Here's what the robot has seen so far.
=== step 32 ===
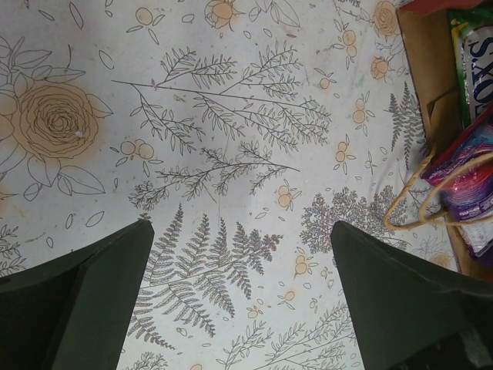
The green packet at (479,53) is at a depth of 0.270 m.
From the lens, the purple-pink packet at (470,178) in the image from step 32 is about 0.263 m away.
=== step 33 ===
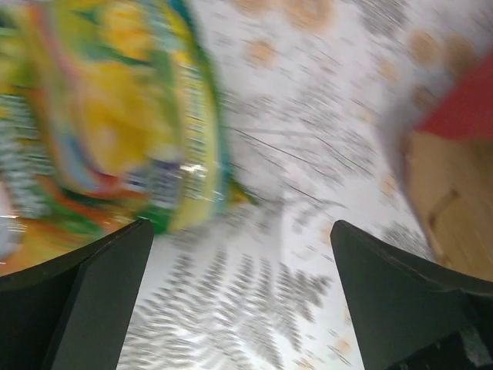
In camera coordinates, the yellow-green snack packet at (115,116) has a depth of 0.138 m.
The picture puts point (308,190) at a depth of 0.206 m.
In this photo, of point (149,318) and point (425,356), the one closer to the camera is point (425,356).
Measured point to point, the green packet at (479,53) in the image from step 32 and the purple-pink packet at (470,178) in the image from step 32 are 0.115 m apart.
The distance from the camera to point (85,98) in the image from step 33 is 0.135 m.
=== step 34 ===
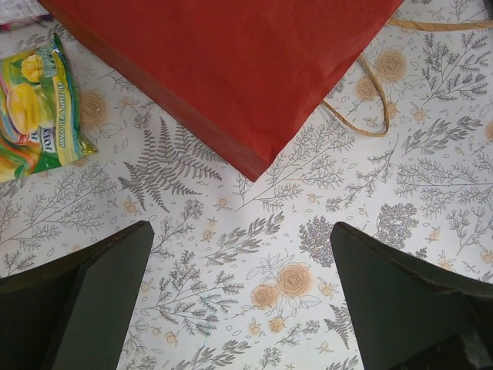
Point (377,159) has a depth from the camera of 0.368 m.
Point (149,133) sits 0.349 m from the camera.
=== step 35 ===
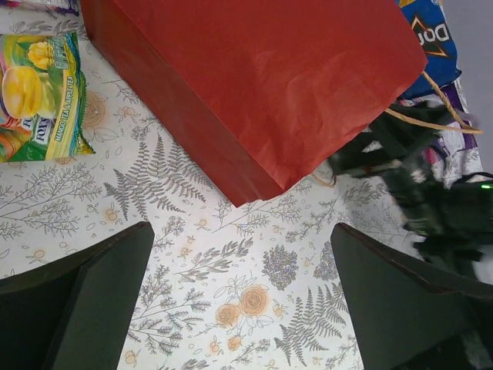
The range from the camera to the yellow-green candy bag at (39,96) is 0.290 m.
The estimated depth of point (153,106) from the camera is 0.350 m.
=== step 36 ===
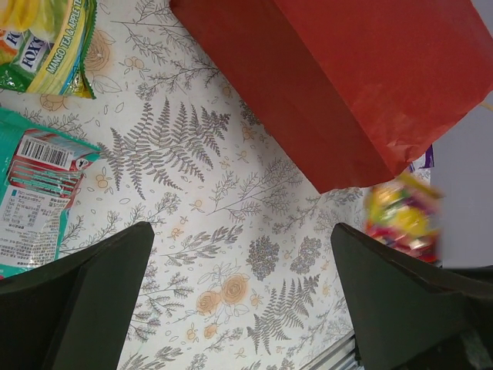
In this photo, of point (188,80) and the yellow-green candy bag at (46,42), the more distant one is point (188,80).
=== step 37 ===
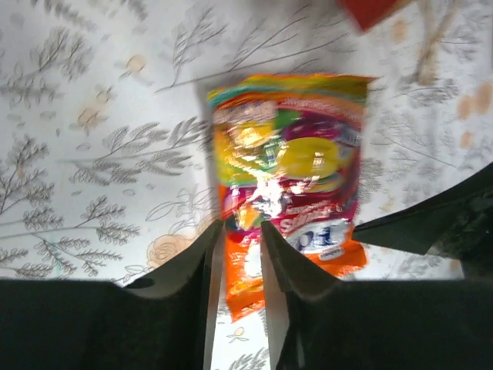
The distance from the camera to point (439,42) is 0.299 m.
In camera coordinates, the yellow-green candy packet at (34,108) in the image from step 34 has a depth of 0.309 m.
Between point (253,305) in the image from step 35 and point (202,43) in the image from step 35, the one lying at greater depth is point (253,305) in the image from step 35.
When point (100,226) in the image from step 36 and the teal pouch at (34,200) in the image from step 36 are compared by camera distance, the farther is point (100,226) in the image from step 36.
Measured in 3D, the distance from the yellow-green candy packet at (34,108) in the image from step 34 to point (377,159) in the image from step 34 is 0.389 m.
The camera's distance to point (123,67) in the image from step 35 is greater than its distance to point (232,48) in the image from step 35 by 0.074 m.
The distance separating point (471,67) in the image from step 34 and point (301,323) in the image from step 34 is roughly 0.386 m.
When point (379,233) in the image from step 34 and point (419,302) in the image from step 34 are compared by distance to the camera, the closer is point (419,302) in the image from step 34.
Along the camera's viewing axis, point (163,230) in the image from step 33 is 0.161 m out.
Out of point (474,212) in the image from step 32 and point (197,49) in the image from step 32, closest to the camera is point (197,49) in the image from step 32.
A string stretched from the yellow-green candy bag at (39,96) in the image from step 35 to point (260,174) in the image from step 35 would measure 0.230 m.
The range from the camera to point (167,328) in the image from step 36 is 0.337 m.
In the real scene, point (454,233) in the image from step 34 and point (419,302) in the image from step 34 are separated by 0.372 m, point to point.
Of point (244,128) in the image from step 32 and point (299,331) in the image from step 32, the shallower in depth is point (244,128) in the image from step 32.
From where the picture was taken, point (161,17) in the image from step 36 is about 0.310 m away.
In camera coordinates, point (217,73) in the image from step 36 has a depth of 0.354 m.
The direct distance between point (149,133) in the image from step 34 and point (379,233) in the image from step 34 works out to 0.303 m.
